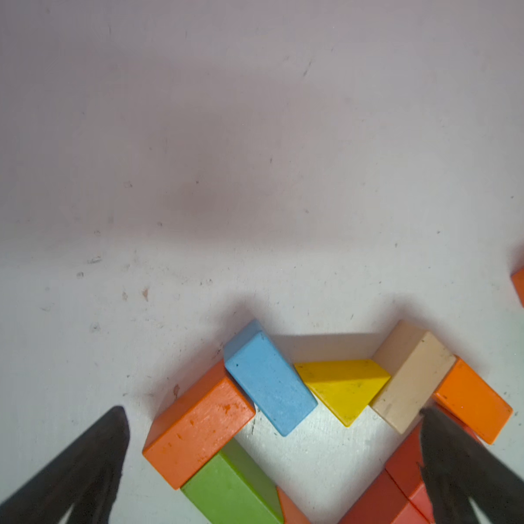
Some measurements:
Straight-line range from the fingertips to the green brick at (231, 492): 0.110 metres.
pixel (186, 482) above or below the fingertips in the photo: Below.
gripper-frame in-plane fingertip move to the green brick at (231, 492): 0.022 metres left, 0.103 metres down.
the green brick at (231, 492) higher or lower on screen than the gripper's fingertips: Lower.
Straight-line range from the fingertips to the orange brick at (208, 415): 0.086 metres.
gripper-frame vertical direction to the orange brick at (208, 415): Down.
